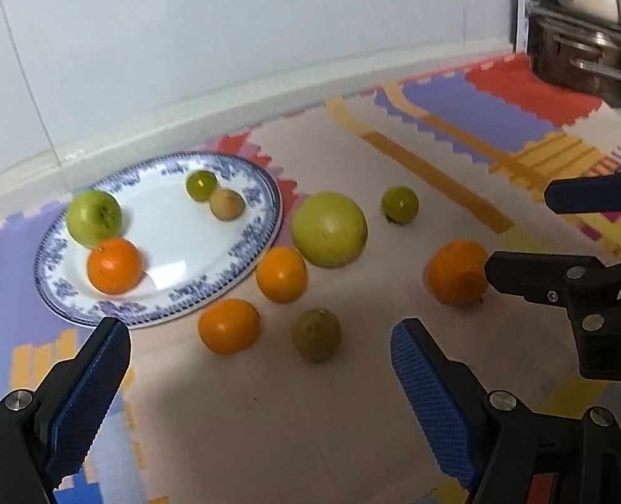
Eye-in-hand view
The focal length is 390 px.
Pixel column 428, row 395 has a depth from the camera of 9cm.
Relative to the camera, pixel column 418, row 493 sits at a depth of 15cm.
The range from the camera to pixel column 366, row 345 is 22cm.
From pixel column 418, row 493 to pixel column 388, row 404 it is 5cm.
In camera coordinates, pixel column 388, row 404 has a depth of 19cm.
The camera is separated from pixel column 178, row 20 by 32cm.
Pixel column 469, row 350 appears at a camera distance of 21cm.
